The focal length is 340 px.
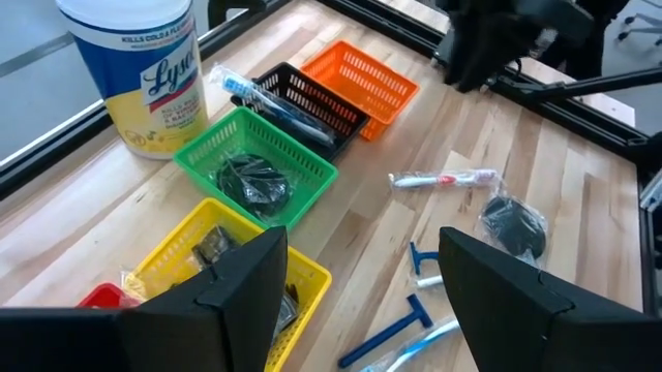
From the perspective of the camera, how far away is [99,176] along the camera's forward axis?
1.298 ft

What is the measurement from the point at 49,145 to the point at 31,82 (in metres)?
1.64

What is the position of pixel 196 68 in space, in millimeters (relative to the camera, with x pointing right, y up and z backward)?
(-149, 131, -362)

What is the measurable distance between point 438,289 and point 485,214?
14.9 cm

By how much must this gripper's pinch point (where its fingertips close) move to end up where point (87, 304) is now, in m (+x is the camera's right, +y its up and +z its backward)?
(-0.213, -0.076, -0.164)

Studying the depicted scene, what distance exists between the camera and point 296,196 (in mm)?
433

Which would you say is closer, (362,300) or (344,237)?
(362,300)

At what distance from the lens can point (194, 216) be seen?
33.5cm

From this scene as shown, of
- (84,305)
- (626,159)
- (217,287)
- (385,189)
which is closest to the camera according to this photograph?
(217,287)

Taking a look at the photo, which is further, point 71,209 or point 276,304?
point 71,209

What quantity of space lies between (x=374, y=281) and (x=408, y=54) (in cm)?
49.8

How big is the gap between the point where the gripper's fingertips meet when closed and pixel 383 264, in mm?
314

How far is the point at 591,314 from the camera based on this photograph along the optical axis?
57 millimetres

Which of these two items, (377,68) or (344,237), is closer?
(344,237)

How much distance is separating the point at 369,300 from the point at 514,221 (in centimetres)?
25.1

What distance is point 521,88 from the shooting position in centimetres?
66.6

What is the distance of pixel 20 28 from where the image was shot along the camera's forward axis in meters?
1.71

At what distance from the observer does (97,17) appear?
0.26m

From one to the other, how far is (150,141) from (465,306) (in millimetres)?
400

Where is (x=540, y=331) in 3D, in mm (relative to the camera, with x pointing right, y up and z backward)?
(39, -27, -62)

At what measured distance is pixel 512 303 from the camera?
0.07m

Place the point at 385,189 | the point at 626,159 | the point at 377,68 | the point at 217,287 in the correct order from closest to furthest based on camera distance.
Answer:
the point at 217,287 → the point at 385,189 → the point at 377,68 → the point at 626,159

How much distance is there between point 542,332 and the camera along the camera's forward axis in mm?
61

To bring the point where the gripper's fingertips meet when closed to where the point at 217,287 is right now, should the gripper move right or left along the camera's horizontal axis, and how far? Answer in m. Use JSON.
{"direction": "left", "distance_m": 0.033}

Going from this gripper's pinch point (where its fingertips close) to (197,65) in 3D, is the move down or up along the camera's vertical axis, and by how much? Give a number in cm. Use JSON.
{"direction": "up", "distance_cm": 15.2}

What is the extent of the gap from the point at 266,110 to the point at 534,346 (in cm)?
42.4

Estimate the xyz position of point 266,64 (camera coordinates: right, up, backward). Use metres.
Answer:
(-0.114, 0.213, -0.570)
